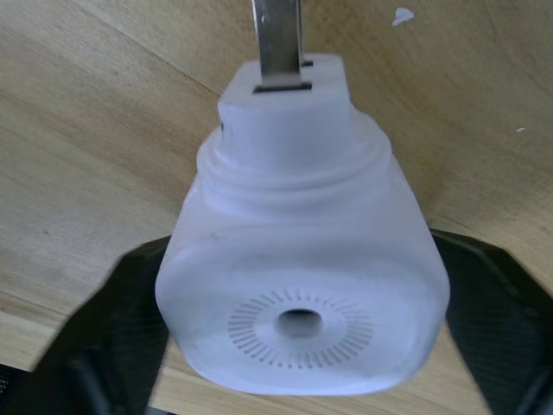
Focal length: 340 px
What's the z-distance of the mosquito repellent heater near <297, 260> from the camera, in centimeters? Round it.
Approximately 6 centimeters.

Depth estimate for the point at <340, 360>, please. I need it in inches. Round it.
Its depth is about 3 inches.

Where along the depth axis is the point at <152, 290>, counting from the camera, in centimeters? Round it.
Around 7 centimeters.

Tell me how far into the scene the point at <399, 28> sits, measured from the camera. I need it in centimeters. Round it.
Roughly 7 centimeters.

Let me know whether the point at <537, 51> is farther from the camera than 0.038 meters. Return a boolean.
true

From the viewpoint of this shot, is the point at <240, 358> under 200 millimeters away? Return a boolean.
true

